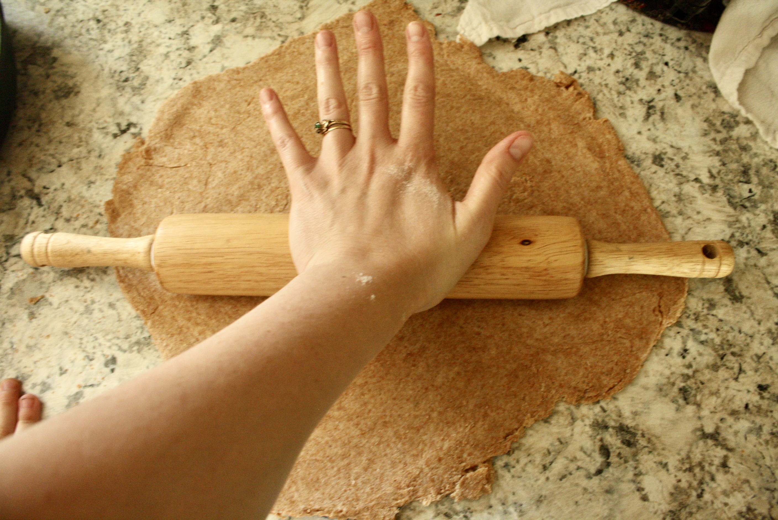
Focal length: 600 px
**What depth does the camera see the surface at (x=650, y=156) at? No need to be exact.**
42 cm

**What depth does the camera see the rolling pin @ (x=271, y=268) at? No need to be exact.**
36 cm

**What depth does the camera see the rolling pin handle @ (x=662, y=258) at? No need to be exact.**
36 cm

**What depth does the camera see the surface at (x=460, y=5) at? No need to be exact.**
46 cm

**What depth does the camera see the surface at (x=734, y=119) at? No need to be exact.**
43 cm

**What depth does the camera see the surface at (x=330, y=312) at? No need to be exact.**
27 cm

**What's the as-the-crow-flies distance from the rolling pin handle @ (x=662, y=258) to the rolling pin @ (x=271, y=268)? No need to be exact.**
23 cm

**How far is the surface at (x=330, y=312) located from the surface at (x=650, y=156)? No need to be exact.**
28 cm

